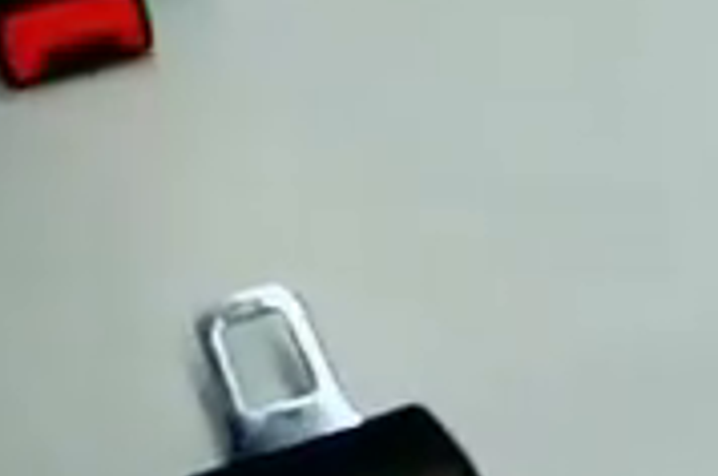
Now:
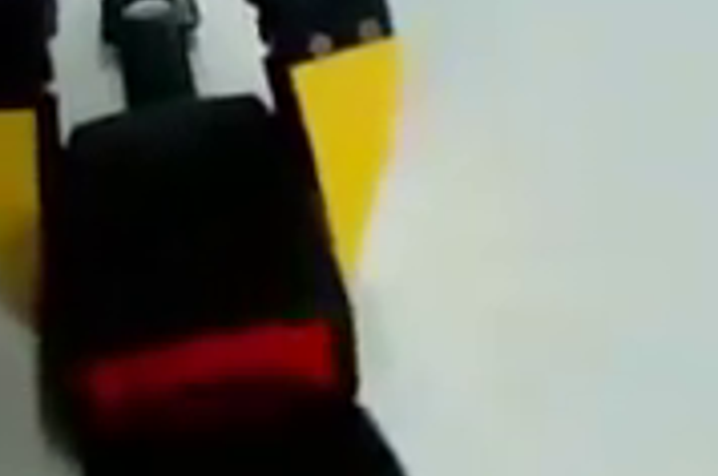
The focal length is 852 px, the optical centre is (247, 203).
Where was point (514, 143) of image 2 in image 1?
out of view
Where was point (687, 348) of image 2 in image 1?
out of view
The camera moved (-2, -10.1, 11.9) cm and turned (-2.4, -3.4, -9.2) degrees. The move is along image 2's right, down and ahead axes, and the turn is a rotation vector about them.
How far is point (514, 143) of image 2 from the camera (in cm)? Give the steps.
In image 1: out of view, so can't triangulate
Depth ~ 20.1 cm
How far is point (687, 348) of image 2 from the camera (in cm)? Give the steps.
In image 1: out of view, so can't triangulate
Depth ~ 15.4 cm
